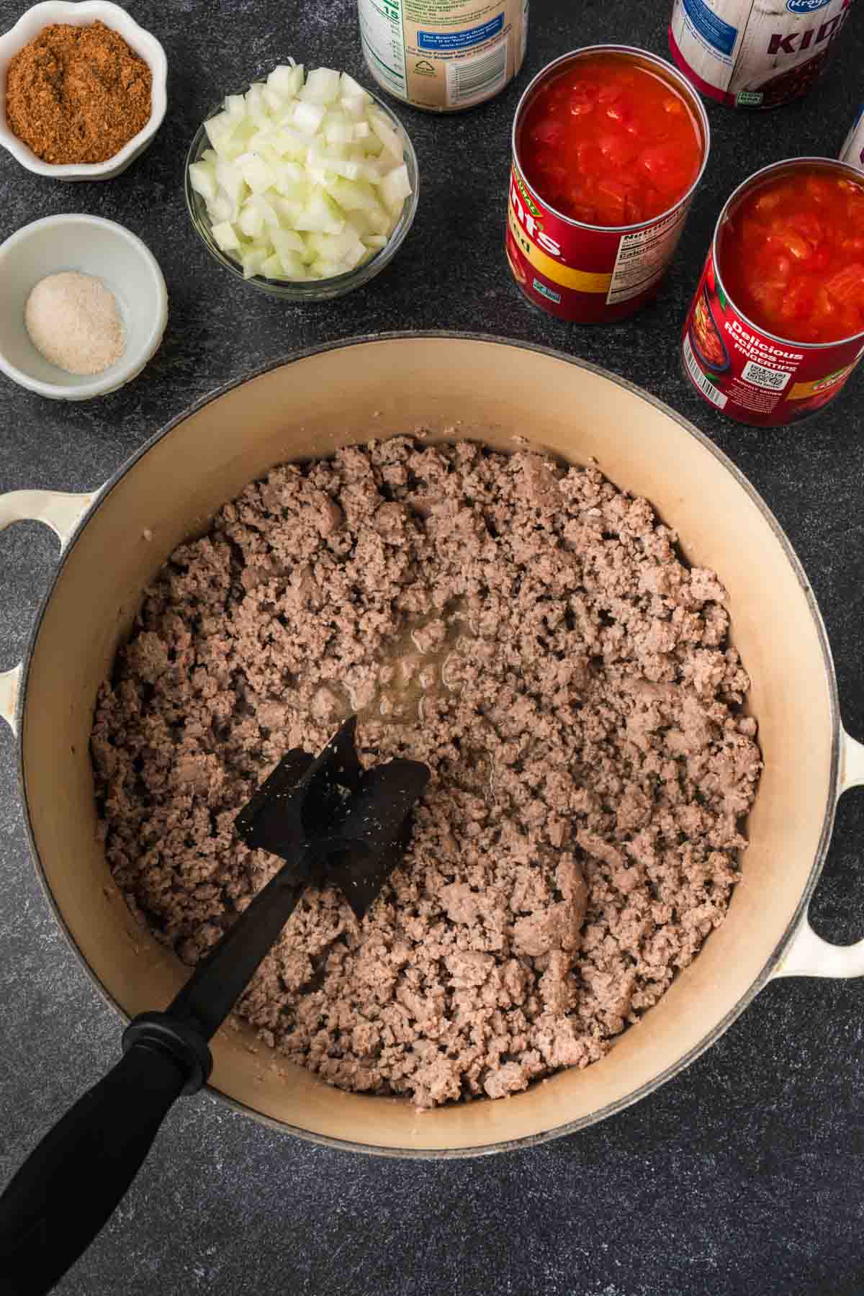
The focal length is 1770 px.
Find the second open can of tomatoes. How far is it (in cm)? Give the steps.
Pixel: (582, 248)
Opposite edges: (574, 320), (628, 45)
Apparent span = √((628 - 574)² + (320 - 45)²) = 280 px
Actual span ≈ 11.0 cm
Depth = focal length × actual span / apparent span = 1770 × 11.0 / 280 = 69.5 cm
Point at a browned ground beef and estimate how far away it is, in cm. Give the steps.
Pixel: (502, 739)
Opposite edges: (237, 500), (641, 1009)
Apparent span = √((641 - 237)² + (1009 - 500)²) = 650 px
Actual span ≈ 26.7 cm
Depth = focal length × actual span / apparent span = 1770 × 26.7 / 650 = 72.7 cm
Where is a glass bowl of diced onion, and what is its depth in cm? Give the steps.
Pixel: (302, 183)
Opposite edges: (206, 121), (398, 248)
Apparent span = √((398 - 206)² + (248 - 121)²) = 230 px
Actual span ≈ 9.5 cm
Depth = focal length × actual span / apparent span = 1770 × 9.5 / 230 = 73.1 cm
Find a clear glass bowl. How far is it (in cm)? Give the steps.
Pixel: (319, 284)
Opposite edges: (194, 227), (407, 232)
Apparent span = √((407 - 194)² + (232 - 227)²) = 213 px
Actual span ≈ 9.0 cm
Depth = focal length × actual span / apparent span = 1770 × 9.0 / 213 = 74.8 cm
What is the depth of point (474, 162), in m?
0.77
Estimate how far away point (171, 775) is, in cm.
72.2
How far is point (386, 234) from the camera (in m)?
0.74
